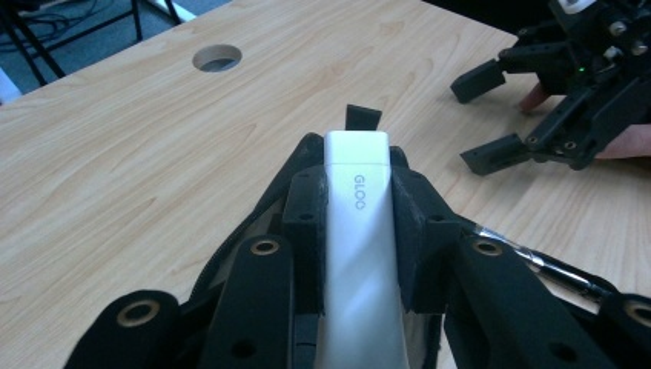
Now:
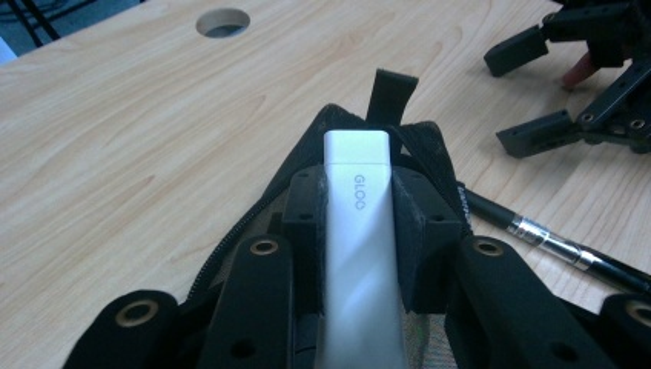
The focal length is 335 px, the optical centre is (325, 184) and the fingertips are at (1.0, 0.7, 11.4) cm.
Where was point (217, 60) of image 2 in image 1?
[212, 92]
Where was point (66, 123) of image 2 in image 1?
[75, 152]
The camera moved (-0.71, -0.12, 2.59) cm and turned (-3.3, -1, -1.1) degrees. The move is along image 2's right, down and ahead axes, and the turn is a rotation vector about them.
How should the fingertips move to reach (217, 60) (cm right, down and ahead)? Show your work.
In image 1: (212, 92)
Lens distortion: small
Corrected for the turn = (212, 92) rotated by (3.3, 1, 1.1) degrees = (219, 69)
Shift in y = 69 - 60 = 9 px, too small to triangulate
Estimated depth ≈ 27.8 cm
Right of the camera ≈ -9.1 cm
Down from the camera ≈ -10.4 cm
Offset = (right, down, depth) - fingertips = (-9.1, -10.4, 27.8) - (1.0, 0.7, 11.4) = (-10.1, -11.1, 16.4) cm
Between the fingers? no
